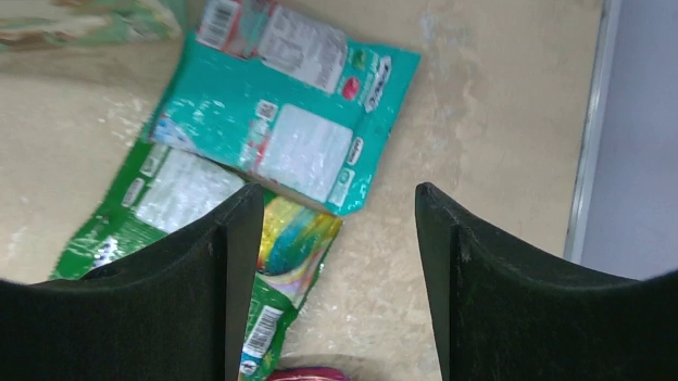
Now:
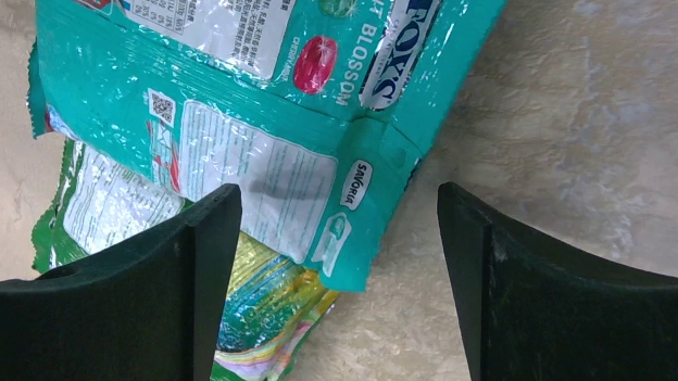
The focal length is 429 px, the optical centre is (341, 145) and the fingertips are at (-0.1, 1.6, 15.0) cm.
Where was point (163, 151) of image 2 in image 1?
[257, 137]
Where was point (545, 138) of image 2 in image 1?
[425, 124]
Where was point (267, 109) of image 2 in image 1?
[327, 107]
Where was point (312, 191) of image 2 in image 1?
[340, 151]
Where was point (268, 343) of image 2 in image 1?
[302, 264]
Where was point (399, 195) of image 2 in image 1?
[381, 147]
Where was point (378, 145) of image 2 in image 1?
[367, 127]
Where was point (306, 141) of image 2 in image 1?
[343, 122]
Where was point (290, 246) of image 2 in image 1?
[322, 190]
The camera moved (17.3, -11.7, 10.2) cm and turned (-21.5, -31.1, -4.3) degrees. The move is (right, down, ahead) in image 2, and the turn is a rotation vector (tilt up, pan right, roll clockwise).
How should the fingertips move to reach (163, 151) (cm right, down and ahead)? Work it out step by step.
Same point in image 1: (257, 137)
Lens distortion: small
Without the rotation = (257, 137) rotated by (21.5, 31.1, 4.3) degrees = (511, -40)
Disparity in x = 511 - 163 = 348 px
Pixels from centre = 511 - 341 = 170 px
Depth = (focal length × move right - pixels from centre × move ahead) / disparity = (429 × 17.3 - 170 × 10.2) / 348 = (7421.7 - 1734) / 348 = 5687.7 / 348 = 16.3 cm
Right of the camera = (x - centre x) × depth / focal length = (163 - 341) × 16.3 / 429 = -6.8 cm
Down from the camera = (y - centre y) × depth / focal length = (151 - 145) × 16.3 / 429 = 0.2 cm
Offset = (right, down, depth) - fingertips = (-6.8, 0.2, 16.3) - (-0.1, 1.6, 15.0) = (-6.7, -1.4, 1.3) cm
Between the fingers? no
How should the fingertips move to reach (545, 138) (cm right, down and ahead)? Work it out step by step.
Same point in image 1: (425, 124)
Lens distortion: small
Without the rotation = (425, 124) rotated by (21.5, 31.1, 4.3) degrees = (775, -72)
Disparity in x = 775 - 545 = 230 px
Pixels from centre = 775 - 341 = 434 px
Depth = (focal length × move right - pixels from centre × move ahead) / disparity = (429 × 17.3 - 434 × 10.2) / 230 = (7421.7 - 4426.8) / 230 = 2994.9 / 230 = 13.0 cm
Right of the camera = (x - centre x) × depth / focal length = (545 - 341) × 13.0 / 429 = 6.2 cm
Down from the camera = (y - centre y) × depth / focal length = (138 - 145) × 13.0 / 429 = -0.2 cm
Offset = (right, down, depth) - fingertips = (6.2, -0.2, 13.0) - (-0.1, 1.6, 15.0) = (6.3, -1.8, -2.0) cm
Between the fingers? no
